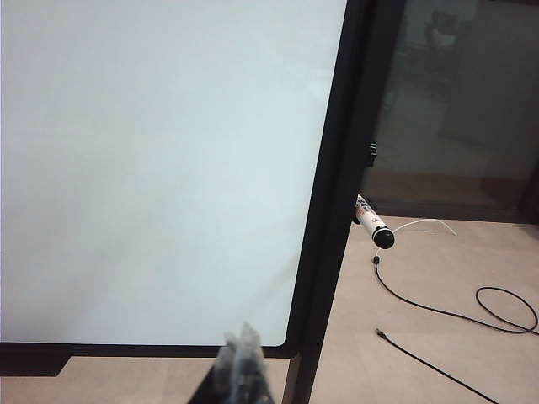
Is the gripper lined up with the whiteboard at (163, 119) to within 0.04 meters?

No

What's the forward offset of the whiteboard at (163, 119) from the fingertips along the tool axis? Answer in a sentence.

The gripper's remaining advance to be level with the whiteboard at (163, 119) is 0.212 meters.

